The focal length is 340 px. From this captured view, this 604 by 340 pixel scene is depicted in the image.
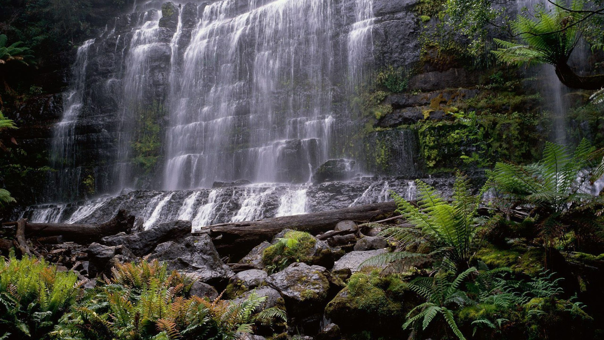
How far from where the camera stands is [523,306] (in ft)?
7.30

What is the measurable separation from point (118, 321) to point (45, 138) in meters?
20.9

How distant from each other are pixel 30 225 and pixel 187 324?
6953 mm

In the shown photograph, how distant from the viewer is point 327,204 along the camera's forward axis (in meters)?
9.54

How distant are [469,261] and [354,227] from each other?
3.01 metres

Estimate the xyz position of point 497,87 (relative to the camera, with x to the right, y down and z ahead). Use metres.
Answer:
(7.06, -2.97, 12.23)

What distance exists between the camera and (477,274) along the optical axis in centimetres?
276

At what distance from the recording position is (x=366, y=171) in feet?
41.3

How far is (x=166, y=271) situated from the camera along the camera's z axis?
160 inches

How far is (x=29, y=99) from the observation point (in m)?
20.1

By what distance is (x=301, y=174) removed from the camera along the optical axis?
45.2 ft

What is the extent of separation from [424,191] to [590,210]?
1.21 meters

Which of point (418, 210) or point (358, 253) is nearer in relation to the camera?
point (418, 210)

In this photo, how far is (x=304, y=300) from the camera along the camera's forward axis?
3322mm

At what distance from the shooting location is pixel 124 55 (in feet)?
66.9

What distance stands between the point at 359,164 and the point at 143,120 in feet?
42.6

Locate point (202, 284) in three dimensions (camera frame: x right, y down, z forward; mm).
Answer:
(-1089, 1244, 3701)

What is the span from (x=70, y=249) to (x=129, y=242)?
170 cm

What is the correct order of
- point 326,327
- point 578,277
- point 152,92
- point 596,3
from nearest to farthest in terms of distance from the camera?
point 578,277 < point 326,327 < point 596,3 < point 152,92

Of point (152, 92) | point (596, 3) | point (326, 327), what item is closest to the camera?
point (326, 327)

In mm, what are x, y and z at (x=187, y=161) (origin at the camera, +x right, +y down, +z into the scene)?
(-5629, -412, 16719)

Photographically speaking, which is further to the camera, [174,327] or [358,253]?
[358,253]

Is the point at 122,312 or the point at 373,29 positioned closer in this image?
the point at 122,312
